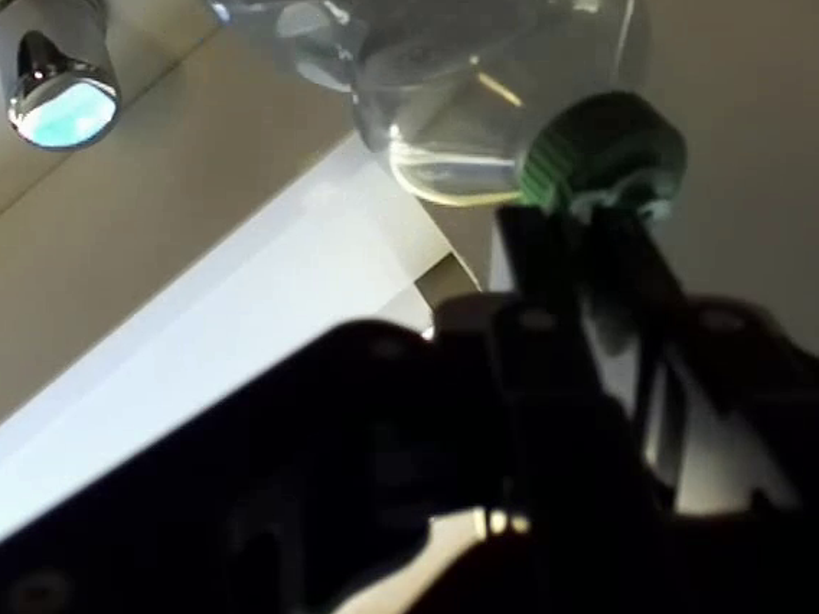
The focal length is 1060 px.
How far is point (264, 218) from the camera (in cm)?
40.3
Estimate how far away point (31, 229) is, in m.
0.46
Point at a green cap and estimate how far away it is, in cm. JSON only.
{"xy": [604, 159], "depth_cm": 18.2}
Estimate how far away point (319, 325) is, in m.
0.46
